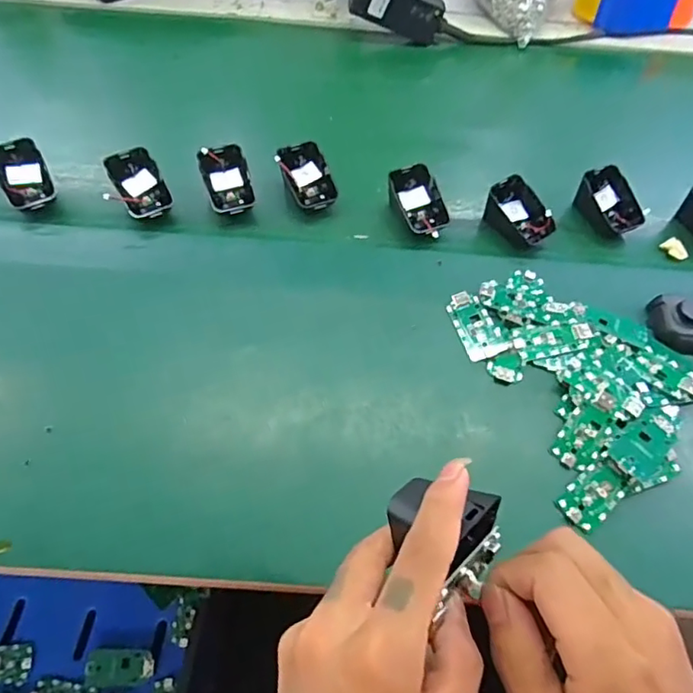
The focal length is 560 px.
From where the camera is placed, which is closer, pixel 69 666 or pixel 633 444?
pixel 633 444

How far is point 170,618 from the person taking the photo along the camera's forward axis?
550mm

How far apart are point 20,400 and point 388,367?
0.286 meters

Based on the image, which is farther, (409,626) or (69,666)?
(69,666)

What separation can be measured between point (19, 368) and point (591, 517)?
1.476 ft

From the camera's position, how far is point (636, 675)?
19.3cm

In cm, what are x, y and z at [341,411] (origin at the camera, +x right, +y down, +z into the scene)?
(-0.4, 5.1, 43.8)

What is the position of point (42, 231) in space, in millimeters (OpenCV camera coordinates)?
(-287, -109, 527)

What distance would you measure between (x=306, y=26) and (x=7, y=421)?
0.629 metres

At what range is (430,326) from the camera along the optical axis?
1.556ft

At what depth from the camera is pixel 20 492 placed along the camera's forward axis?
0.393m

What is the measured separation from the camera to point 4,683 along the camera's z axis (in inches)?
20.46

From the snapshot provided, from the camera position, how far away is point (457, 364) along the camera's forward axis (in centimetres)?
45.8

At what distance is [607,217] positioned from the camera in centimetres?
55.2

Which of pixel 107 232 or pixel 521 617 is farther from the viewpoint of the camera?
pixel 107 232

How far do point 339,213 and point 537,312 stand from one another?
8.78 inches

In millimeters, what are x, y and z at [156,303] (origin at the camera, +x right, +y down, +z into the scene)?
(-164, -37, 481)

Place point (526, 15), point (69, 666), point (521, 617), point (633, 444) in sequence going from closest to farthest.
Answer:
point (521, 617) → point (633, 444) → point (69, 666) → point (526, 15)

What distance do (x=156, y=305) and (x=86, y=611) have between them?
32.4 centimetres

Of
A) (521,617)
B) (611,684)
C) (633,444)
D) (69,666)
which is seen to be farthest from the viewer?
(69,666)

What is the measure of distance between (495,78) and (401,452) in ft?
1.969

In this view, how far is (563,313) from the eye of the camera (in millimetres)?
477

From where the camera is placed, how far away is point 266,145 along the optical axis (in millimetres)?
687
